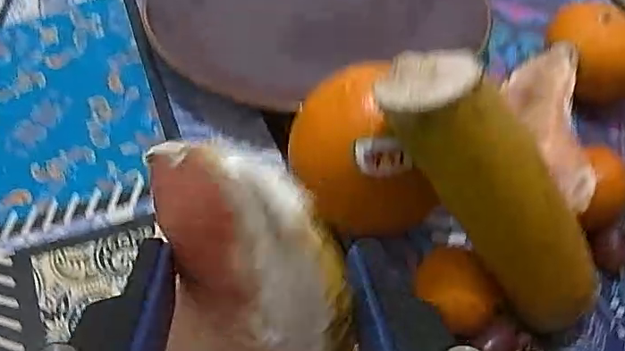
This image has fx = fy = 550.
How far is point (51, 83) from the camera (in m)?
0.283
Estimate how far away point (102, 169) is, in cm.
24.5
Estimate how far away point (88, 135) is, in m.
0.259
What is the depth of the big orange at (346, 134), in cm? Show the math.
Real size ≈ 6.1 cm
Endpoints: (327, 79), (382, 235)
Size in pixels = sqrt((382 - 327)^2 + (235 - 79)^2) = 165 px
Depth = focal length * real size / size in pixels = 550 * 6.1 / 165 = 20.3 cm
